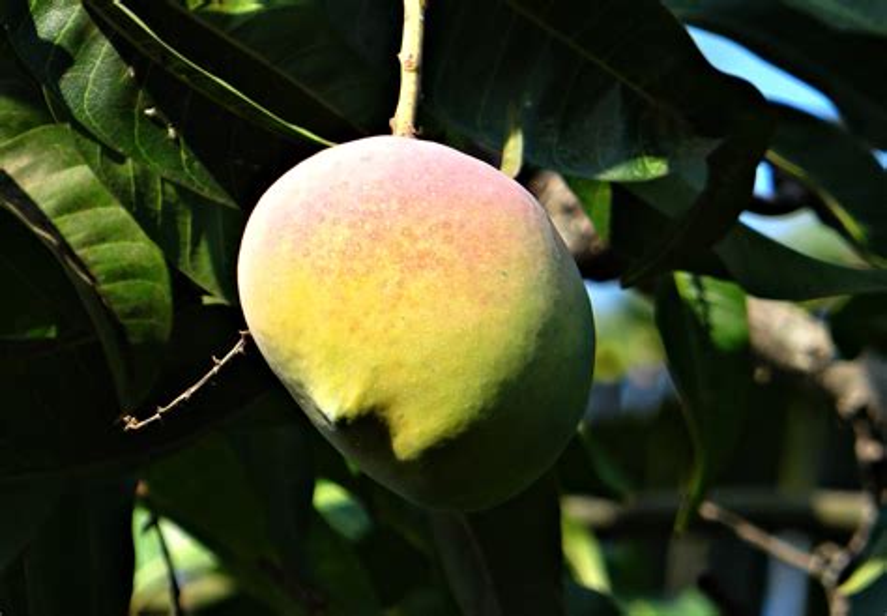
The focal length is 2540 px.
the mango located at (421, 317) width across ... 10 centimetres.
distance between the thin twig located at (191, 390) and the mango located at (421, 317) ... 12 centimetres.
